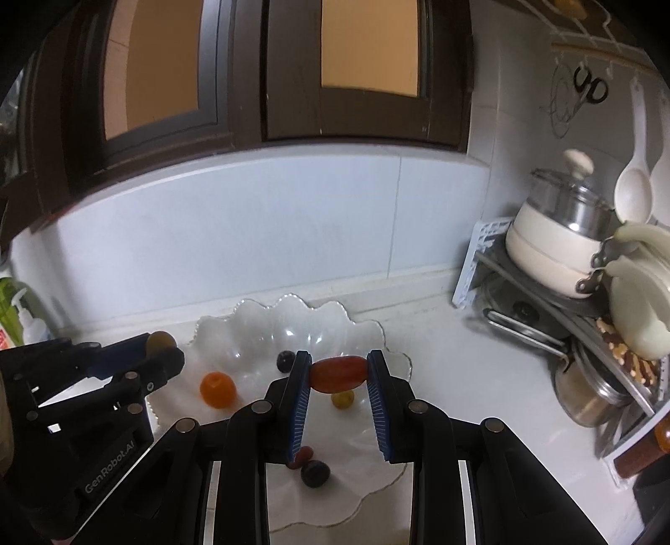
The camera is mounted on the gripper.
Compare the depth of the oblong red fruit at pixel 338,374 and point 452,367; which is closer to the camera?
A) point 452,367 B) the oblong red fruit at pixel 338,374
B)
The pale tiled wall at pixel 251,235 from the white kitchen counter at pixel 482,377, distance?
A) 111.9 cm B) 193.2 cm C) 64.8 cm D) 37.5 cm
D)
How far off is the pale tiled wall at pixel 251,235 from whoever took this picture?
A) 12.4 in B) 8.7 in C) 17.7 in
A)
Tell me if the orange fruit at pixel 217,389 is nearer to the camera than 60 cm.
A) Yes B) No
A)
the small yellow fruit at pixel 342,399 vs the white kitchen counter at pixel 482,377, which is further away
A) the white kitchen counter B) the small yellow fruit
A)
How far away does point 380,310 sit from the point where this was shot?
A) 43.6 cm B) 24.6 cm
A)
